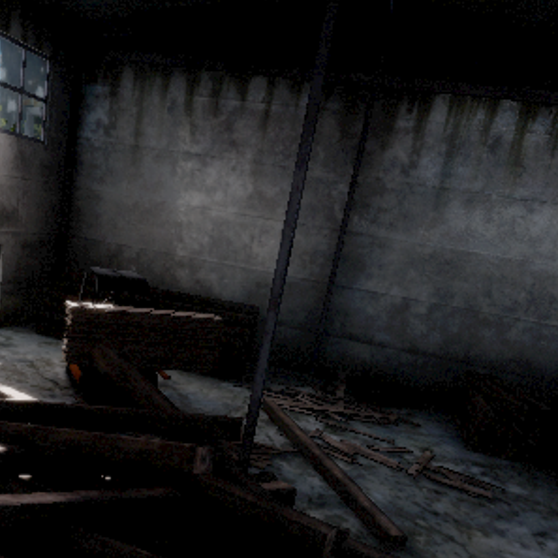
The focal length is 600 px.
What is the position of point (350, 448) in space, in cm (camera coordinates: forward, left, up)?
(1113, -131, -320)

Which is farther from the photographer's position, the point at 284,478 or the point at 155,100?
the point at 155,100

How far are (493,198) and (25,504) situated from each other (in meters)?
13.5

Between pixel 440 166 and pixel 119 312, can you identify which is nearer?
pixel 119 312

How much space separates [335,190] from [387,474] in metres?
8.03

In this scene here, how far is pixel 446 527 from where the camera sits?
8.67 metres

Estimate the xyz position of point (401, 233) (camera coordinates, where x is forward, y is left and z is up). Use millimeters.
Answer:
(15919, -2905, 948)

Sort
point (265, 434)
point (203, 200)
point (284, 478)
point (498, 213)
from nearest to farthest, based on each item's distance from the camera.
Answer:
point (284, 478) < point (265, 434) < point (498, 213) < point (203, 200)

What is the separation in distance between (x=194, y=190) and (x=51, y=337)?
217 inches

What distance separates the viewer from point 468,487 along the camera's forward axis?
10.2 m

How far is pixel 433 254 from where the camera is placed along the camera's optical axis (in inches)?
622

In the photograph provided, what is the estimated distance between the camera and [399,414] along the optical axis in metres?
14.3

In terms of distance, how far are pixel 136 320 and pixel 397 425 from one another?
260 inches

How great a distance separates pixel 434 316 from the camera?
15850 millimetres

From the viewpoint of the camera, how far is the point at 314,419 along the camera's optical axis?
12.5m

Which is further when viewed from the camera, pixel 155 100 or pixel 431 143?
pixel 155 100

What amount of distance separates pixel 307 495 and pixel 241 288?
28.1ft

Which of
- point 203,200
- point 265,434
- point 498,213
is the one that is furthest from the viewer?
point 203,200

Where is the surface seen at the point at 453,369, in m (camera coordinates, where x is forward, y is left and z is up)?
(15.83, -4.33, -2.41)

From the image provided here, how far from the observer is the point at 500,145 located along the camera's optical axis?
50.8 feet

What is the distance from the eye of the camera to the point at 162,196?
16.9 m

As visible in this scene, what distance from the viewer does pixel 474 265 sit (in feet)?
51.4

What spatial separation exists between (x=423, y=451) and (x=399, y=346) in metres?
4.44
